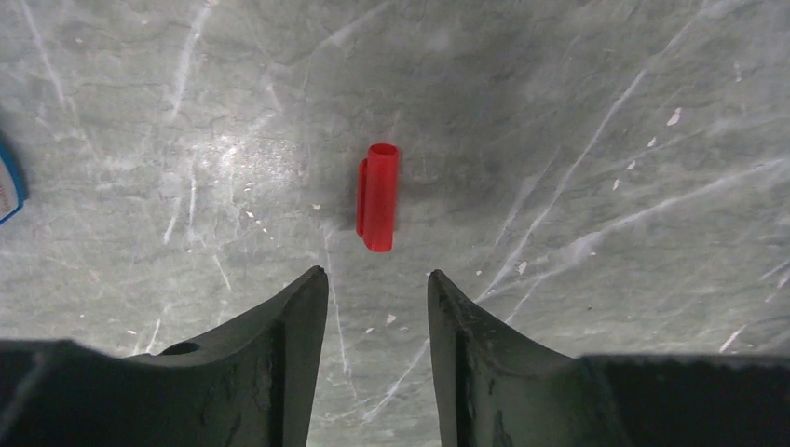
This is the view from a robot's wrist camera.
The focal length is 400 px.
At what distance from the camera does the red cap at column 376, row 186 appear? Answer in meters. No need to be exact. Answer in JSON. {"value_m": 0.14}
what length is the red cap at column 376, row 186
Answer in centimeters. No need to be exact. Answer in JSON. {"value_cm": 4}
